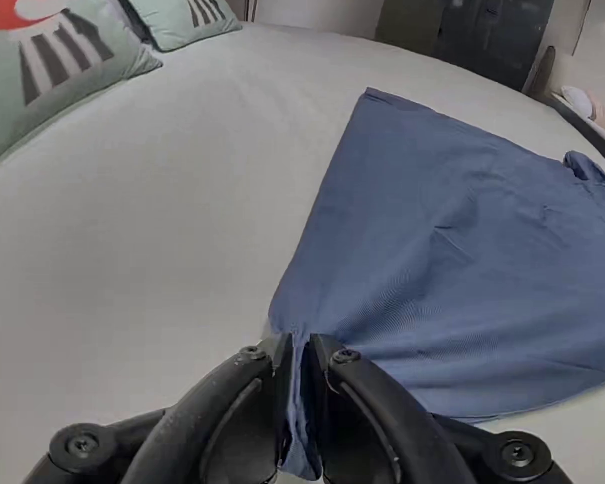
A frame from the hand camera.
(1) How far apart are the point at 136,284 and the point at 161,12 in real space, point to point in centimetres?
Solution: Approx. 73.2cm
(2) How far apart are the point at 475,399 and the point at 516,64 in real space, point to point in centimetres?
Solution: Approx. 321.8cm
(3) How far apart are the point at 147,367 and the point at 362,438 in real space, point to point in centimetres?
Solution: Approx. 12.1cm
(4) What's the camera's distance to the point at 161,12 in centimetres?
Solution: Approx. 49.9cm
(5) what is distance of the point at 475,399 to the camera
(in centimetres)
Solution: Approx. 13.1cm
